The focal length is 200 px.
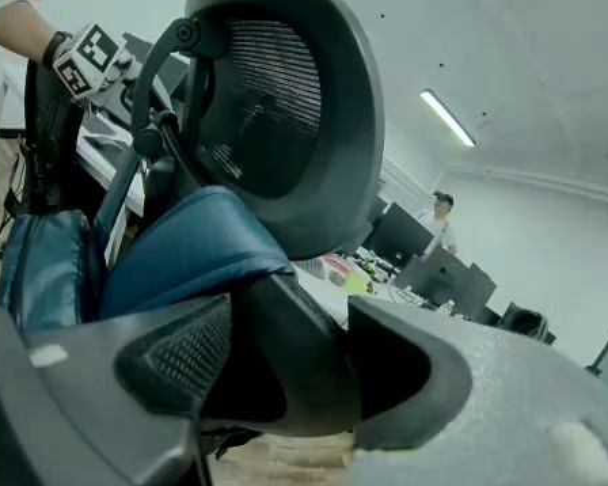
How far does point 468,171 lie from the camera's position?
3002 mm

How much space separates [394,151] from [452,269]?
8.065 ft

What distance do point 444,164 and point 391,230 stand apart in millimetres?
3260

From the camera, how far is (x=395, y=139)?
310.2 centimetres

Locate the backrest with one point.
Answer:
(288, 114)

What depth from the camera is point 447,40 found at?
1.370 m

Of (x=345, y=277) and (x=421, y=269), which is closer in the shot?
(x=345, y=277)

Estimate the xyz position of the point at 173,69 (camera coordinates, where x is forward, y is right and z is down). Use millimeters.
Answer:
(612, -601, -765)

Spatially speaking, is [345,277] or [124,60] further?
[345,277]

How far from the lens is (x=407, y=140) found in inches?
126.07

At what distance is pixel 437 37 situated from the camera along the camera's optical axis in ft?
4.608

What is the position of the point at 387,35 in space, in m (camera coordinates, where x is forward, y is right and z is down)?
(1.764, 1.194, -2.640)

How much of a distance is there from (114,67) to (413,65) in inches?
135.62

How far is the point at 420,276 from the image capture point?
54.24 inches

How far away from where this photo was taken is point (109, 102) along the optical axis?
0.178 m

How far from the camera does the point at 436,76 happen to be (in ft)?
6.559

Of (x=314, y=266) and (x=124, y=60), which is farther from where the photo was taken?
(x=314, y=266)

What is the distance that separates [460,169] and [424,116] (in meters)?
1.203
